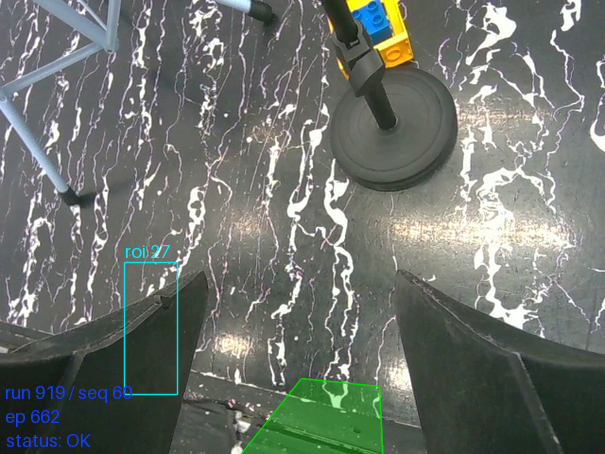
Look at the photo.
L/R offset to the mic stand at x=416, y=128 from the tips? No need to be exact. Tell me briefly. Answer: Roughly 99 mm right.
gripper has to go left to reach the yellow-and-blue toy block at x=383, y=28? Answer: No.
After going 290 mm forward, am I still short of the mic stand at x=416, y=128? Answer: No.
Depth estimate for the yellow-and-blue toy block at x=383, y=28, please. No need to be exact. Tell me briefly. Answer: 324 mm, roughly.
